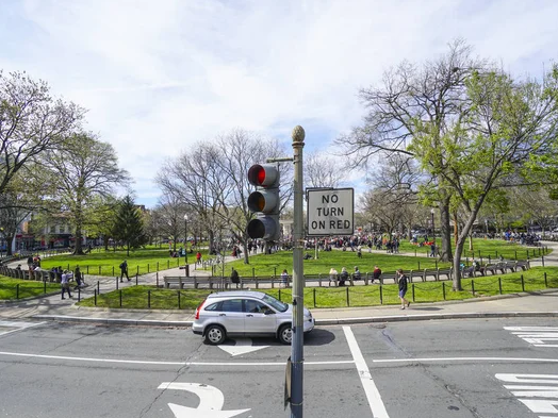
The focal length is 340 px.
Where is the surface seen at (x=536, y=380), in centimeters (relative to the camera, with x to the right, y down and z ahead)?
(551, 367, 721)

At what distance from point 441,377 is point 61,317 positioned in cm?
1466

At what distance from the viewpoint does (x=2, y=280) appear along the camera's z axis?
81.6ft

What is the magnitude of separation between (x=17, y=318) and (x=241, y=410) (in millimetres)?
13719

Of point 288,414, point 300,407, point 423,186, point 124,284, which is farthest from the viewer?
point 124,284

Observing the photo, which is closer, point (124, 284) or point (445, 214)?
point (124, 284)

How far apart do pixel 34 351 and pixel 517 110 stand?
2028 cm

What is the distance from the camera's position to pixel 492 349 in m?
9.28

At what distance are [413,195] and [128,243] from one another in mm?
42635

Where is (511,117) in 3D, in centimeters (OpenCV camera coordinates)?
(1028, -404, 1494)

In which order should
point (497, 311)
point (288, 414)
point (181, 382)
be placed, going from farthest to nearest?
point (497, 311)
point (181, 382)
point (288, 414)

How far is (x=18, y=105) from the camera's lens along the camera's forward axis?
20.9 metres

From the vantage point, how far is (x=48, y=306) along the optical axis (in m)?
16.9

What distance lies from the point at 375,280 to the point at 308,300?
704 cm

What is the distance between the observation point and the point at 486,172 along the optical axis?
18827 millimetres

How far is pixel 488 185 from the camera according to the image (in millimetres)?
16175

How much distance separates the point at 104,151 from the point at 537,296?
5234 centimetres

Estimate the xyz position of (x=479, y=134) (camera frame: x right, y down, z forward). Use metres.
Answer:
(9.38, -3.48, 15.82)

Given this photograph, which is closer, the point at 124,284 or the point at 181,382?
the point at 181,382

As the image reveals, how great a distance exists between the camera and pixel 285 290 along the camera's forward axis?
18.4 meters

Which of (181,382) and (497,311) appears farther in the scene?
(497,311)

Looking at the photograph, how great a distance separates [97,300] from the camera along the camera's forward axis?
17.1 metres

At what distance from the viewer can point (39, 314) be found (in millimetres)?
15353
